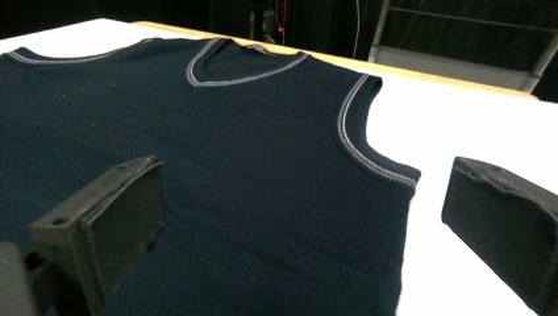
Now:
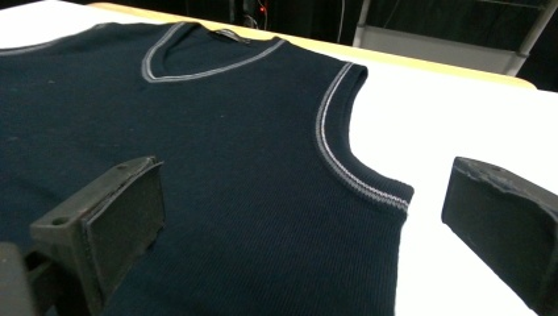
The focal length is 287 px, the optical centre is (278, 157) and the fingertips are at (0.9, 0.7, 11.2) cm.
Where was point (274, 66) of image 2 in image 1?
[300, 76]
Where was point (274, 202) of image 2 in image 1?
[304, 178]
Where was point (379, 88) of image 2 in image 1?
[393, 96]
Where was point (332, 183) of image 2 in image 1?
[352, 166]
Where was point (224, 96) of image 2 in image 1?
[258, 98]
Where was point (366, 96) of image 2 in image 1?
[381, 103]
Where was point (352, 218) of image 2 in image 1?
[369, 191]
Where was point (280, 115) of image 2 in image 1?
[307, 114]
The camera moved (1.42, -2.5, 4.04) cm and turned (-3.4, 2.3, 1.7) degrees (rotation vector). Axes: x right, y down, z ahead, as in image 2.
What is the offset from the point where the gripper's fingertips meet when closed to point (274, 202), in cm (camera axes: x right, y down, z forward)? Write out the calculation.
Same point in image 1: (304, 178)
Lens distortion: small
With the camera's turn undone = (304, 178) rotated by (3.4, -2.3, -1.7) degrees = (293, 160)
Parallax in y = 160 - 202 = -42 px
Pixels from centre = 160 - 157 = 3 px
Depth = (focal length × move down - pixels from centre × move ahead) / parallax = (287 × (-2.5) - 3 × 4.04) / (-42) = (-717.5 - 12.12) / (-42) = -729.62 / (-42) = 17.4 cm
Right of the camera = (x - centre x) × depth / focal length = (274 - 278) × 17.4 / 287 = -0.2 cm
Down from the camera = (y - centre y) × depth / focal length = (202 - 157) × 17.4 / 287 = 2.7 cm
From the fingertips = (right, down, depth) - fingertips = (-0.2, 2.7, 17.4) - (0.9, 0.7, 11.2) = (-1.1, 2.0, 6.2) cm
Between the fingers? no
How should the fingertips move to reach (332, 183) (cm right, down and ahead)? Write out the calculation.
Same point in image 1: (352, 166)
Lens distortion: small
With the camera's turn undone = (352, 166) rotated by (3.4, -2.3, -1.7) degrees = (340, 147)
Parallax in y = 147 - 183 = -36 px
Pixels from centre = 147 - 157 = -10 px
Depth = (focal length × move down - pixels from centre × move ahead) / parallax = (287 × (-2.5) - (-10) × 4.04) / (-36) = (-717.5 - (-40.4)) / (-36) = -677.1 / (-36) = 18.8 cm
Right of the camera = (x - centre x) × depth / focal length = (332 - 278) × 18.8 / 287 = 3.5 cm
Down from the camera = (y - centre y) × depth / focal length = (183 - 157) × 18.8 / 287 = 1.7 cm
From the fingertips = (right, down, depth) - fingertips = (3.5, 1.7, 18.8) - (0.9, 0.7, 11.2) = (2.6, 1.0, 7.6) cm
Between the fingers? no
